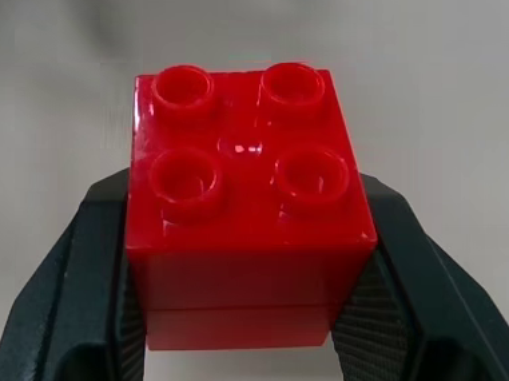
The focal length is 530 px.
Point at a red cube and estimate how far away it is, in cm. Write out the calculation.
Location: (249, 214)
Edges: (127, 208), (365, 203)
Size in the image = sqrt((365 - 127)**2 + (208 - 203)**2) = 238 px
Physical size ~ 3.1 cm
Depth = focal length * physical size / size in the image = 530 * 3.1 / 238 = 6.9 cm
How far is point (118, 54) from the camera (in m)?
0.189
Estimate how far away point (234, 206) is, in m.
0.068
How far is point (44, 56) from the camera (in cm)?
18.9
